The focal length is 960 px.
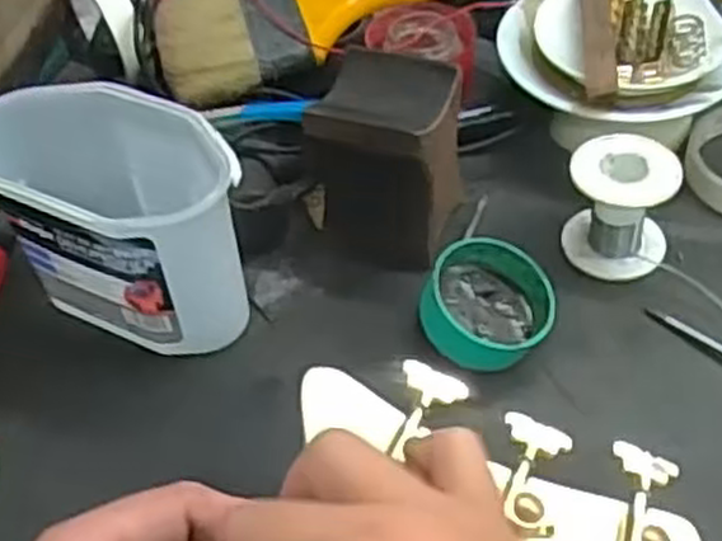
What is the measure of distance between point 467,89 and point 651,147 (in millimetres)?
136

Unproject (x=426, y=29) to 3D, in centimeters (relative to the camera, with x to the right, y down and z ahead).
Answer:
(4.0, -14.6, 58.0)

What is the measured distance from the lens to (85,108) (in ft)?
1.58

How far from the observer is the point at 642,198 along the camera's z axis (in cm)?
47.0

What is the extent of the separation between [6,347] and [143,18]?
220 mm

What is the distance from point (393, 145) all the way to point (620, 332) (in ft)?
0.47

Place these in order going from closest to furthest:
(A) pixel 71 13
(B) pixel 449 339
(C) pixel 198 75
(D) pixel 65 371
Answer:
(B) pixel 449 339, (D) pixel 65 371, (C) pixel 198 75, (A) pixel 71 13

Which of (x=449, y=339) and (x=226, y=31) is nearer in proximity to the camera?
(x=449, y=339)

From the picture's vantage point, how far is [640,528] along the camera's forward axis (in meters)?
0.35

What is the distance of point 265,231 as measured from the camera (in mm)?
520

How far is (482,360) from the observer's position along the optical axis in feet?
1.44

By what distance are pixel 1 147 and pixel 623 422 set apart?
12.90 inches

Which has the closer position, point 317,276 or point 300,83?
point 317,276

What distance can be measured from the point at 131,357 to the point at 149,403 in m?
0.03

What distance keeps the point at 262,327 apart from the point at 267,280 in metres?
0.03

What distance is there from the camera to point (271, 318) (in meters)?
0.50

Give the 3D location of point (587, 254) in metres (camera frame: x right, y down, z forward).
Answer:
(0.121, -0.008, 0.506)

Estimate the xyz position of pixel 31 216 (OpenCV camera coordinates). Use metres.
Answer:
(-0.153, -0.025, 0.447)

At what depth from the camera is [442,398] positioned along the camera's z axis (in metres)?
0.38

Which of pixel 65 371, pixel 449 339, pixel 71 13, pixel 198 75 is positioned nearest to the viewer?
pixel 449 339

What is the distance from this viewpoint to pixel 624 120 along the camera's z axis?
0.51 m

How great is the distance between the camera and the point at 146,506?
34.8 centimetres

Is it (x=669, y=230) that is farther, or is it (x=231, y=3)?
(x=231, y=3)
